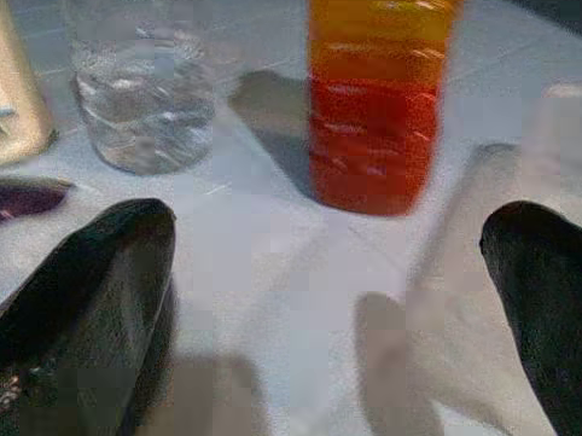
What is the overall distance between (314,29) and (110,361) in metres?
0.147

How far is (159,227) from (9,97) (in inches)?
7.19

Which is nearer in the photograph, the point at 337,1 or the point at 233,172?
the point at 337,1

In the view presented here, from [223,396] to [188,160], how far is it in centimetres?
13.1

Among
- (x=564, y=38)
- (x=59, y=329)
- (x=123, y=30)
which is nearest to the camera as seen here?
(x=59, y=329)

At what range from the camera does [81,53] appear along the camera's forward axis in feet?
0.702

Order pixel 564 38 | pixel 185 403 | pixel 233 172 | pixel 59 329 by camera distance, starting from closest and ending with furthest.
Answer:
pixel 59 329
pixel 185 403
pixel 233 172
pixel 564 38

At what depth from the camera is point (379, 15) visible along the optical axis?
0.171m

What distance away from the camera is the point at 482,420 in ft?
0.501

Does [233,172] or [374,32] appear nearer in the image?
[374,32]

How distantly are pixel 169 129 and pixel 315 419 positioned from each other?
14.9cm

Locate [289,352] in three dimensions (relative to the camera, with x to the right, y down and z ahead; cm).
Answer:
(-0.1, 4.6, 17.2)

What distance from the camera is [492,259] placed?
102 mm

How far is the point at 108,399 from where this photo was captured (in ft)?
0.241

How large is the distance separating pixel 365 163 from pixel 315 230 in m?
0.037

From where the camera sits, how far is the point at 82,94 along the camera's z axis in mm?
229

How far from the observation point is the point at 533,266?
0.085 metres

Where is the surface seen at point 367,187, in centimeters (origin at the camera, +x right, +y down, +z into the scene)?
(3.4, -1.4, 21.9)

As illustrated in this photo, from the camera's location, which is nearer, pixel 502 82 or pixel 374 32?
pixel 374 32

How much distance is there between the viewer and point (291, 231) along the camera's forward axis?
0.222 metres

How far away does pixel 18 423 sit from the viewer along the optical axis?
0.181 ft

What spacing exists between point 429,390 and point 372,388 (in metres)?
0.018

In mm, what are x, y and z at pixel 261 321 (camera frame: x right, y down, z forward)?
(-11, 37, 182)
